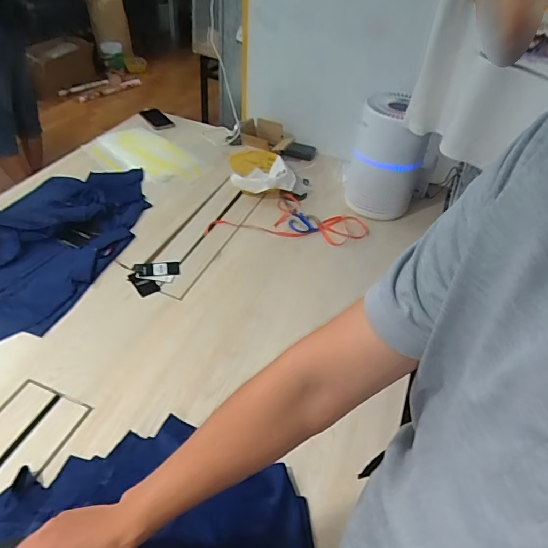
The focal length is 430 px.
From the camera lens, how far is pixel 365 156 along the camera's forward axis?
3.756 feet

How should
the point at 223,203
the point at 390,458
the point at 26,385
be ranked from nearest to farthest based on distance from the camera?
the point at 390,458
the point at 26,385
the point at 223,203

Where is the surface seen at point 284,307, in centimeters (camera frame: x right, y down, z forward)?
(2.4, 7.8, 100.4)

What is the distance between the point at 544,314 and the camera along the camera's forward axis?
0.25 m

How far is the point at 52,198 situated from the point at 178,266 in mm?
440

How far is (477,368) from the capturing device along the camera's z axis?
28.4cm

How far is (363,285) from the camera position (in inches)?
41.86

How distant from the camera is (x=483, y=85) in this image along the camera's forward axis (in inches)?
34.96

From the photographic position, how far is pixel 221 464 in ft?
1.37

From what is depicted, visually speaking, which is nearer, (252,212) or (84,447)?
(84,447)

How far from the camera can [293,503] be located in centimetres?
67.6

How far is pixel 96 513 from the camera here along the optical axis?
0.46 m

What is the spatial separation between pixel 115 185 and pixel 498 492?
1.29 meters

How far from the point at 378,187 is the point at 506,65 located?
0.50 metres

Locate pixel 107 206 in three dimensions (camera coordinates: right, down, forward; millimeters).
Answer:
(-467, -188, 1207)

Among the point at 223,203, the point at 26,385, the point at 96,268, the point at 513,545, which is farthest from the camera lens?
the point at 223,203

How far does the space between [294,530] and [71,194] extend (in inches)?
40.94

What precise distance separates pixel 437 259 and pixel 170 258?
0.85m

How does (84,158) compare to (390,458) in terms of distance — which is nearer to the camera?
(390,458)

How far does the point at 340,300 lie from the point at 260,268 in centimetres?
21.5

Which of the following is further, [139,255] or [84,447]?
[139,255]

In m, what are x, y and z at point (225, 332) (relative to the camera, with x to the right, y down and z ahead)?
(-0.106, 0.127, 0.934)

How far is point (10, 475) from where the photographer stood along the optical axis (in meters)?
0.69
